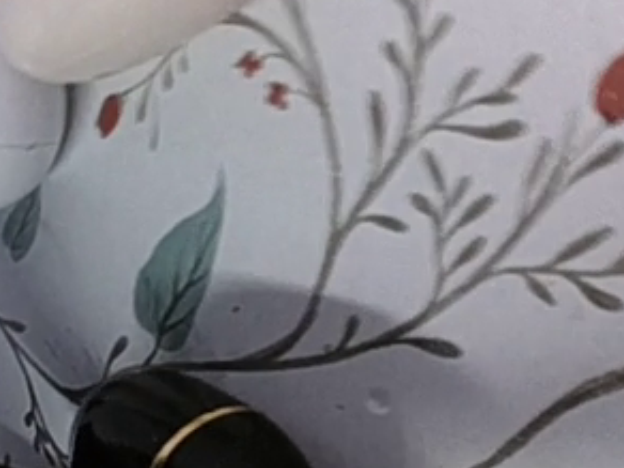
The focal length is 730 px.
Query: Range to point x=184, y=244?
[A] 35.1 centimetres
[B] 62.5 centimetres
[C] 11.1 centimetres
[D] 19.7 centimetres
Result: C
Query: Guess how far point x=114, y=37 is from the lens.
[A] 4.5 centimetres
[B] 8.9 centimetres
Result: B
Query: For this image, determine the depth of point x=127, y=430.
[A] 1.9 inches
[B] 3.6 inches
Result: B
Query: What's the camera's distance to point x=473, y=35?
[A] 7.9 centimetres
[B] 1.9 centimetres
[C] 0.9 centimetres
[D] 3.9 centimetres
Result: A
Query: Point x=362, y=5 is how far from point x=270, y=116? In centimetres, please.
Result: 2.0 centimetres
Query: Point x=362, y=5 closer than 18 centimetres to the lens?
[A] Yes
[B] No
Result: A
